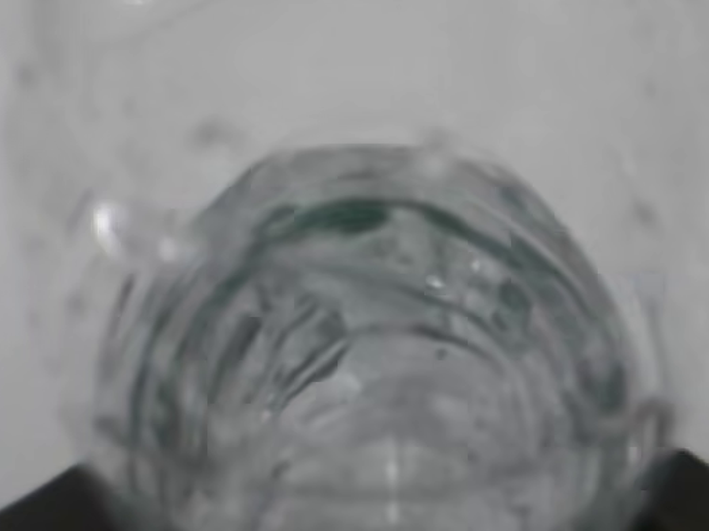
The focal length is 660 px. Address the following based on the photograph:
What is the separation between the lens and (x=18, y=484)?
15.6 centimetres

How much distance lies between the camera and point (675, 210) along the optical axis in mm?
223

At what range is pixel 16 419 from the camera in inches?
6.62

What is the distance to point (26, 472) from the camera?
15.8cm

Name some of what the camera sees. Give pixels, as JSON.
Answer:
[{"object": "bottle", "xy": [369, 332]}]
